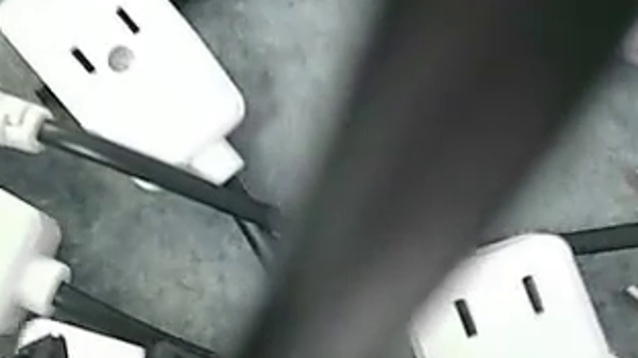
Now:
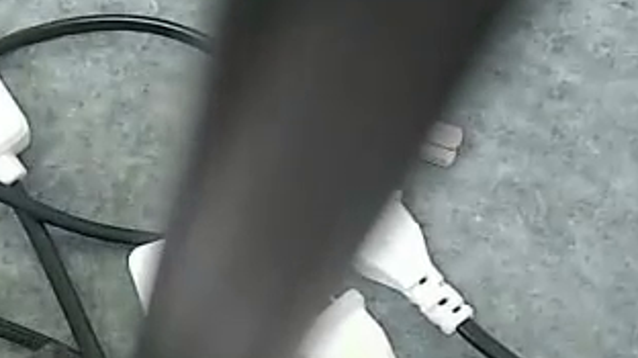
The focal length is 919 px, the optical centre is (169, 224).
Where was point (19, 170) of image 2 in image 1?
[235, 164]
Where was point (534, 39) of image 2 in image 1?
out of view
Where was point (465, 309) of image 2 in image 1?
out of view
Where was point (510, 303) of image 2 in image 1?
out of view
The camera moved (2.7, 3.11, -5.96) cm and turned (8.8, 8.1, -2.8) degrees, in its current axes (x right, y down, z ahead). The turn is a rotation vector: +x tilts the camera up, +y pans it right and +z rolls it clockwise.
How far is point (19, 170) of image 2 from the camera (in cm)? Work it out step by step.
Match in image 1: (235, 164)
Lens distortion: small
With the camera's turn undone = (235, 164) rotated by (-8.8, -8.1, 2.8) degrees = (104, 306)
Shift in y = 306 − 170 = 136 px
Pixels from centre = 306 − 224 = 82 px
Depth = (focal length × move down − pixels from centre × move ahead) / shift = (919 × 3.11 − 82 × (-5.96)) / 136 = (2858.09 − (-488.72)) / 136 = 3346.81 / 136 = 24.6 cm
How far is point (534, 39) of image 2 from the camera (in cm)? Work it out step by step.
Match in image 1: out of view, so can't triangulate
Depth ≈ 26.8 cm
